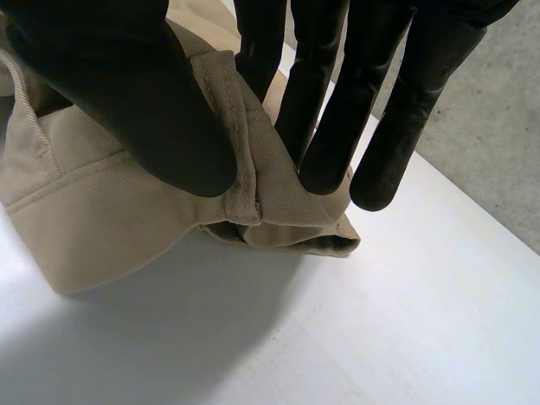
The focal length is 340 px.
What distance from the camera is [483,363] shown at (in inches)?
13.32

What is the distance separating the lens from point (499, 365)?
0.347m

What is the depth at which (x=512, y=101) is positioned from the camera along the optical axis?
548mm

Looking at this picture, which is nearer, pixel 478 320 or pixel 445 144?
pixel 478 320

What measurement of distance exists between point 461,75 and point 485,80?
3.6cm

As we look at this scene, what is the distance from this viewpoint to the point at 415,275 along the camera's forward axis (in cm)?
38.2

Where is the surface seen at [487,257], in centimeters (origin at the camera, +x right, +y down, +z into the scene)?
(30.9, 7.8, 48.2)

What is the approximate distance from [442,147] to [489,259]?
0.228m

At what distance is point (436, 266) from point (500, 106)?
0.333 meters

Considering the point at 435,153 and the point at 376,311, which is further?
the point at 435,153

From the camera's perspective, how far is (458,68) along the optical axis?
0.574 metres

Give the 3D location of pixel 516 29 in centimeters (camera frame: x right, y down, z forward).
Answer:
(37.9, -26.6, 52.1)

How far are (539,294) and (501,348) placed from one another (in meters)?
0.178

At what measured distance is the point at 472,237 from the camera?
50.1 cm

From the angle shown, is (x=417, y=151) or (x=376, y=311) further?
(x=417, y=151)

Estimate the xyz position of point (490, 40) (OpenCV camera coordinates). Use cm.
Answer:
(35.2, -26.0, 54.1)

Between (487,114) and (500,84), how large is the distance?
0.162 feet

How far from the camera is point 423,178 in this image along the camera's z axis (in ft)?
1.834

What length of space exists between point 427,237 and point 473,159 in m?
0.256

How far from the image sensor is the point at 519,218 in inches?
23.20

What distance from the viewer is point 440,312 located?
360 mm
